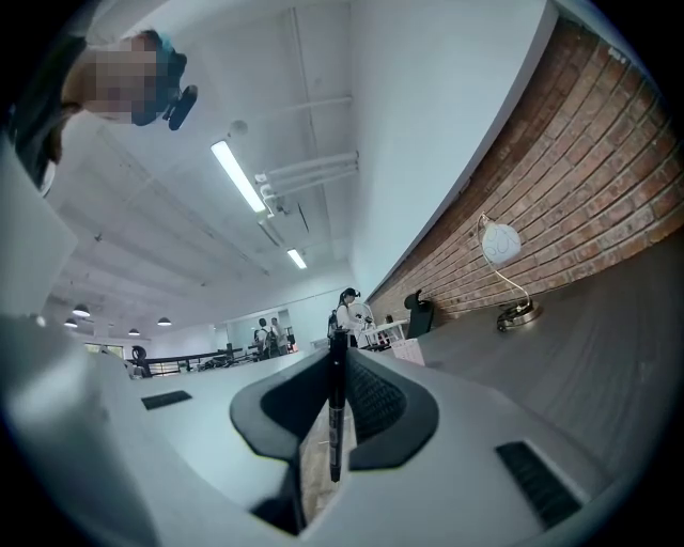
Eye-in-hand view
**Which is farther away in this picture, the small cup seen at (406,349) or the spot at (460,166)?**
The spot at (460,166).

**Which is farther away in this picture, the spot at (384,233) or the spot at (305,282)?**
The spot at (305,282).

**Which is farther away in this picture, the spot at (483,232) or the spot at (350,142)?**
The spot at (350,142).

